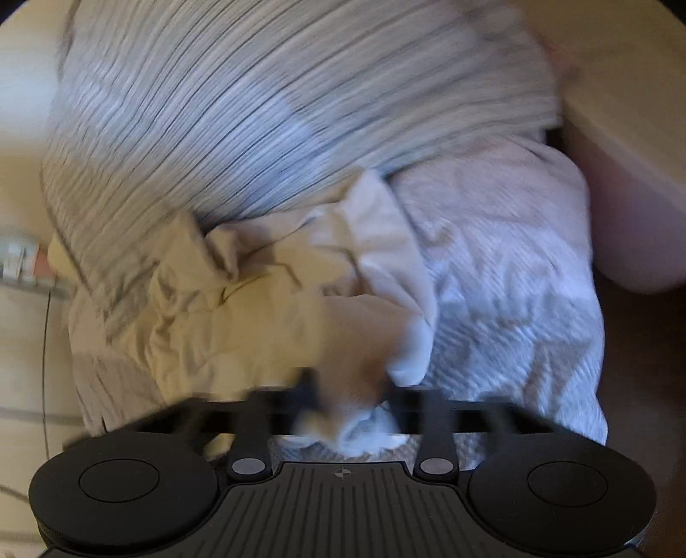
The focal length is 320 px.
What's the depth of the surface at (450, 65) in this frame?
about 179mm
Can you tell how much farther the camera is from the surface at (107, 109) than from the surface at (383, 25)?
about 70mm
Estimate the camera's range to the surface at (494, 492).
about 46mm
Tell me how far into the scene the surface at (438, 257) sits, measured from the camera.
about 219mm
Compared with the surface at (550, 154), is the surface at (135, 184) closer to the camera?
no
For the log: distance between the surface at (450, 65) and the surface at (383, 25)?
about 56mm
